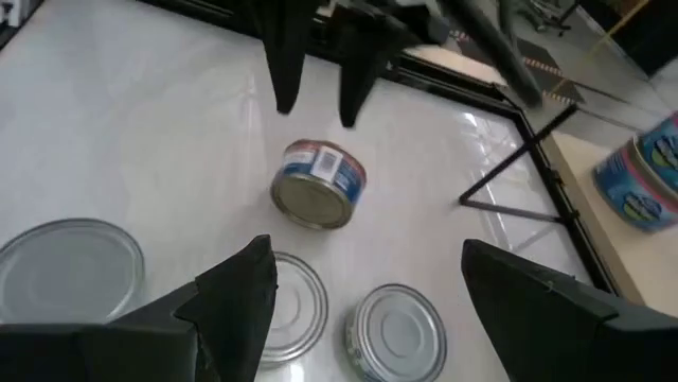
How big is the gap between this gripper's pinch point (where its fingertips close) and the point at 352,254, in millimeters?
253

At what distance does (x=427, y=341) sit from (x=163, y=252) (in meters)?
0.24

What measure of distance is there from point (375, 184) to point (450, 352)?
20.3 cm

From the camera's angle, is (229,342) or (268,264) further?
(268,264)

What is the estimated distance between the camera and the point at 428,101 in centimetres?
59.0

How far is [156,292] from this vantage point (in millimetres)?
268

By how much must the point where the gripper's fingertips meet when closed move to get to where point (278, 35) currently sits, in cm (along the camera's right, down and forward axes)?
(-4.9, -10.9, 8.9)

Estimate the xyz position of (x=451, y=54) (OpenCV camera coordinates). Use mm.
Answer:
(221, -285, 705)

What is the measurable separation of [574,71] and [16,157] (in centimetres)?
453.8

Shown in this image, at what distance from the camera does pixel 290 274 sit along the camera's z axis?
0.28 meters

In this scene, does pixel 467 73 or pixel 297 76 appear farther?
pixel 467 73

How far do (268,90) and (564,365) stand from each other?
44.3 centimetres

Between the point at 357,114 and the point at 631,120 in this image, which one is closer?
the point at 357,114

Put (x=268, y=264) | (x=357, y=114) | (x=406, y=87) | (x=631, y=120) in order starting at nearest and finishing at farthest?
(x=268, y=264) < (x=357, y=114) < (x=406, y=87) < (x=631, y=120)

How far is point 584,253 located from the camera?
501 millimetres

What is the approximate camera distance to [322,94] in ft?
1.61

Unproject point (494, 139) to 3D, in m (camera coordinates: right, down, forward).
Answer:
(0.262, -0.094, 0.601)

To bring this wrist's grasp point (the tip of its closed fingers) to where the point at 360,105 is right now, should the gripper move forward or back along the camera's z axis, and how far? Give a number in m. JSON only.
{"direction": "forward", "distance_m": 0.151}

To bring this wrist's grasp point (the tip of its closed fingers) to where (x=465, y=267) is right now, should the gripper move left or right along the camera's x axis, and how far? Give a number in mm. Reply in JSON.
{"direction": "right", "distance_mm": 27}

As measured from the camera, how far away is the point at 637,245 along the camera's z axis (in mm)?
290

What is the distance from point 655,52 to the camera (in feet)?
15.18

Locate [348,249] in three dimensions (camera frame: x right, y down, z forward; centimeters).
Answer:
(0.4, 5.9, 35.9)

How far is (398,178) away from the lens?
450mm

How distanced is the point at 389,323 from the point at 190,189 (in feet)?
0.73

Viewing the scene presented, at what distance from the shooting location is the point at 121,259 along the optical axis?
240 millimetres

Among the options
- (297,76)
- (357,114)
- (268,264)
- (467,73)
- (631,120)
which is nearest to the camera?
(268,264)

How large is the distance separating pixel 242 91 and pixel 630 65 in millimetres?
6127
